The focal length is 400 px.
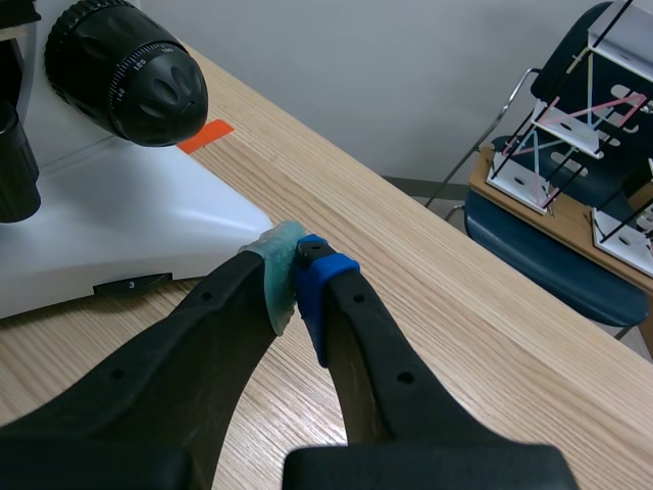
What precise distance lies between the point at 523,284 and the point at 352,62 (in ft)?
2.711

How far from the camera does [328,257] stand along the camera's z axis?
108 mm

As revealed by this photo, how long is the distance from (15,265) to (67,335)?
0.056 metres

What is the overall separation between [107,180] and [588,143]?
1166mm

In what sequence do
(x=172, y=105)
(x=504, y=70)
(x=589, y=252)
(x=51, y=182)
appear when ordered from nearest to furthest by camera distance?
1. (x=172, y=105)
2. (x=51, y=182)
3. (x=589, y=252)
4. (x=504, y=70)

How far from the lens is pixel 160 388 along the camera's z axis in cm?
6.6

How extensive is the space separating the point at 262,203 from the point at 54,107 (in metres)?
0.170

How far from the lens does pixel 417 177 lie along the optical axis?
140.9 centimetres

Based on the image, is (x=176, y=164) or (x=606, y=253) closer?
(x=176, y=164)

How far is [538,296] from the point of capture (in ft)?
1.194

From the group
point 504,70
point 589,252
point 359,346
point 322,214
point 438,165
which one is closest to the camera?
point 359,346

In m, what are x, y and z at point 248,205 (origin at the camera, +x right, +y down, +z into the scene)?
(-0.057, -0.025, 0.268)

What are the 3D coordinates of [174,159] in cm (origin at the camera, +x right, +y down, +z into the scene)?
(-10.2, -5.4, 25.8)

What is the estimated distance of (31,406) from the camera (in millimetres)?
199

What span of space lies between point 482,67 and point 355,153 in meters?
0.434

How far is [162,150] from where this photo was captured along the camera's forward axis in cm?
25.5

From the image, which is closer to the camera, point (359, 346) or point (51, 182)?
point (359, 346)

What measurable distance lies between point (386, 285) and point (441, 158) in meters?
1.127

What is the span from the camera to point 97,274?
0.726 feet

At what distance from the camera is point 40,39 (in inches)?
6.31

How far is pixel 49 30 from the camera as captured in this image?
16.1 centimetres

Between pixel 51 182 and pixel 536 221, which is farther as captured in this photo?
pixel 536 221

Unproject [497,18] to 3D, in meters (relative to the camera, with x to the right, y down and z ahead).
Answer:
(0.406, -0.553, 0.974)
